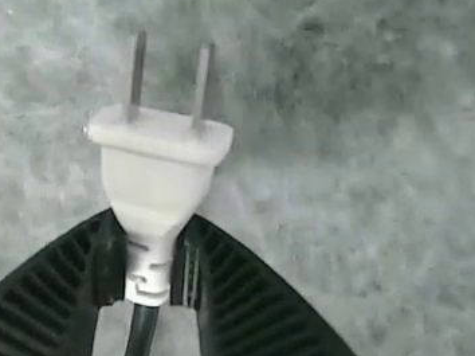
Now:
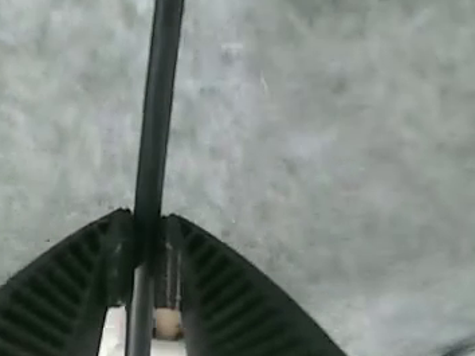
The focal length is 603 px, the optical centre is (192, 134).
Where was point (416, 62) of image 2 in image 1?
[445, 297]
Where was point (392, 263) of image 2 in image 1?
out of view
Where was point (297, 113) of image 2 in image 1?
out of view
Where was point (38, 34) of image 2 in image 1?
out of view
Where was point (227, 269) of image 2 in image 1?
on the gripper
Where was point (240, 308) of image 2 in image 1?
on the gripper
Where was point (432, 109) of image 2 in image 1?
out of view
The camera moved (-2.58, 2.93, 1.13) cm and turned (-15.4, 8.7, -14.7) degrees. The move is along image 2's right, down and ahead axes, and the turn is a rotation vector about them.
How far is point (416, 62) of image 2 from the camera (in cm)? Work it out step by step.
Same point in image 1: (445, 297)
Lens distortion: small
Corrected for the turn = (445, 297) rotated by (15.4, -8.7, 14.7) degrees = (310, 171)
Disparity in y = 171 - 62 = 109 px
Pixels from centre = 171 - 134 = 37 px
Depth = (focal length · move down - pixels from centre · move ahead) / disparity = (603 · 2.93 - 37 · 1.13) / 109 = (1766.79 - 41.81) / 109 = 1724.98 / 109 = 15.8 cm
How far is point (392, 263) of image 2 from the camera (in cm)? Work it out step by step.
Same point in image 1: out of view, so can't triangulate
Depth ≈ 21.7 cm
